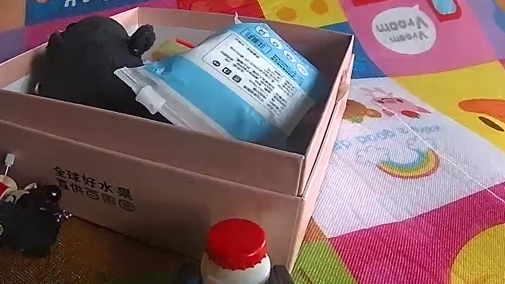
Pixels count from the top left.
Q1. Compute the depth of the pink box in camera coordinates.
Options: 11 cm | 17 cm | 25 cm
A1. 17 cm

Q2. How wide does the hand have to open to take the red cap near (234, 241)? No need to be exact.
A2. 2 cm.

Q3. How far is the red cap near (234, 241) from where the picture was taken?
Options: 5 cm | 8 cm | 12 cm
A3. 12 cm

